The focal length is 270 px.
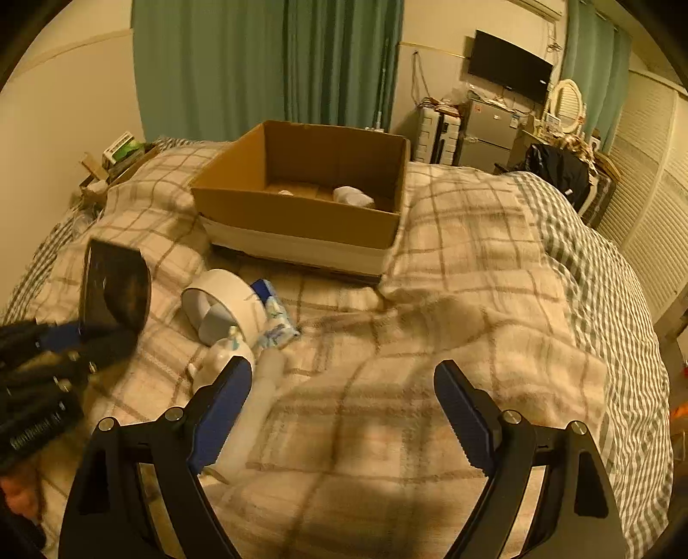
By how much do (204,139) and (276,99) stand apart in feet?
3.246

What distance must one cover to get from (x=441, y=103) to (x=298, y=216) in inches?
75.56

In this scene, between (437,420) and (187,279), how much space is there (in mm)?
260

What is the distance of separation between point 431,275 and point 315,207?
146mm

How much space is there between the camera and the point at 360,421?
0.141m

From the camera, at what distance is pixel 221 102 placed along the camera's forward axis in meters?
1.048

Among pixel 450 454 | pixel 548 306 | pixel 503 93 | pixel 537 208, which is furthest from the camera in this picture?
pixel 503 93

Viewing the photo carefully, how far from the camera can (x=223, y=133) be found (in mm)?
1180

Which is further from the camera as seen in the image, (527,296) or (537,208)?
(537,208)

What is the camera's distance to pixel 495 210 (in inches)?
11.71

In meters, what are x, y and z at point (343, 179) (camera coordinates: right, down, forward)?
(-0.001, -0.166, 0.382)

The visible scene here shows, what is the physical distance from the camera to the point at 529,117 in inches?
55.29

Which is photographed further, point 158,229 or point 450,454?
point 158,229

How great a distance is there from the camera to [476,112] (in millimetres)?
1339

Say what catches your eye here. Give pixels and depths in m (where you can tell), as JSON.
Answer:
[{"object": "white tape roll", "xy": [224, 300], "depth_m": 0.184}, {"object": "white bottle", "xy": [223, 357]}, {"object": "plaid blanket", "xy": [452, 301], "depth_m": 0.189}, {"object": "open cardboard box", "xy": [301, 194]}, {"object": "blue-and-white packet", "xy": [275, 318], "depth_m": 0.238}]

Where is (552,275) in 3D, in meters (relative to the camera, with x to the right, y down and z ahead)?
(0.221, -0.014, 0.217)

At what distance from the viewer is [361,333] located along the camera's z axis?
0.727ft

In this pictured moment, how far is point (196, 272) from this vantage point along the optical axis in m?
0.251
